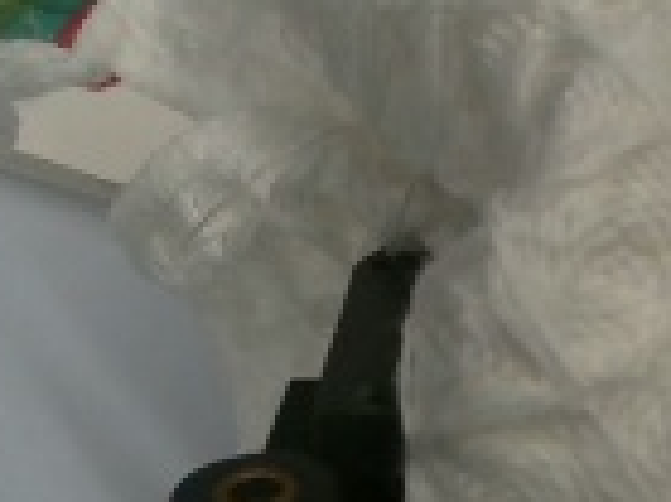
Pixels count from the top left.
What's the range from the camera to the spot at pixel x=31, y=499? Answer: 19.2 cm, roughly.
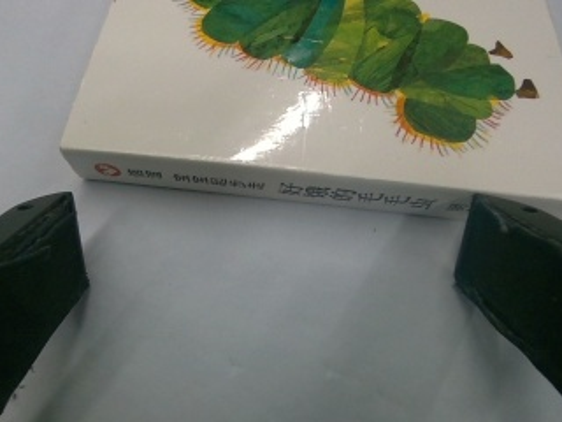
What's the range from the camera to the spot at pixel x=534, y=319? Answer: 6.8 cm, roughly.
